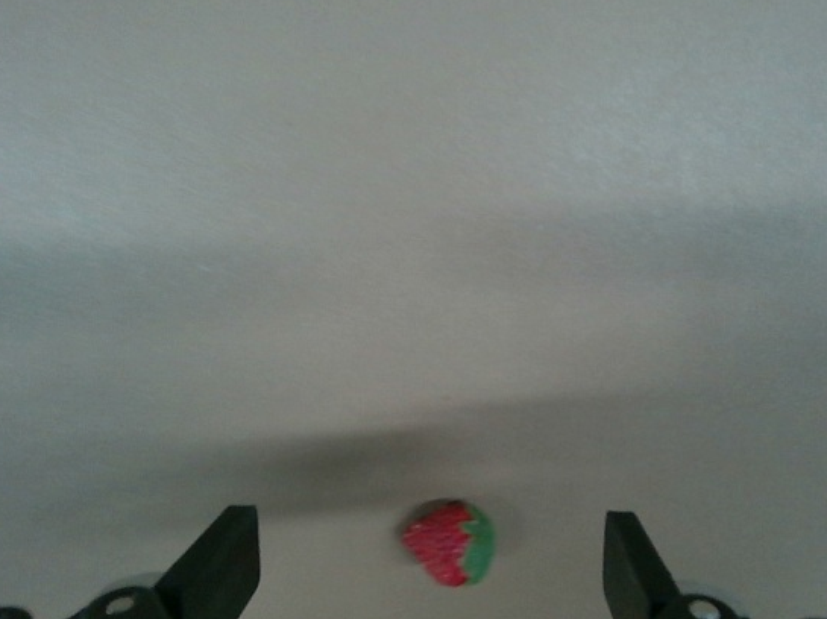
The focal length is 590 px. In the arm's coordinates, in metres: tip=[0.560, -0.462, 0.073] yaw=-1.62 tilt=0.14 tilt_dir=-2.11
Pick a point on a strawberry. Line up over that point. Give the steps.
Strawberry: pixel (452, 542)
Where the gripper would land: (421, 447)
Error right in the image ≈ 0.011 m
Error up in the image ≈ -0.032 m
Image right, in the arm's axes = (cos(yaw), sin(yaw)) = (cos(-1.62), sin(-1.62)) = (-0.049, -0.999)
Image up, in the arm's axes = (-sin(yaw), cos(yaw)) = (0.999, -0.049)
Move = error right * image right + error up * image up = 0.011 * (-0.049, -0.999) + (-0.032) * (0.999, -0.049) = (-0.033, -0.009) m
Goal = tip + move = (0.560, -0.462) + (-0.033, -0.009) = (0.527, -0.471) m
Distance to move = sqrt((-0.033)^2 + (-0.009)^2) = 0.034 m
Lined up already (within 0.02 m)? 0.034 >= 0.02, so no
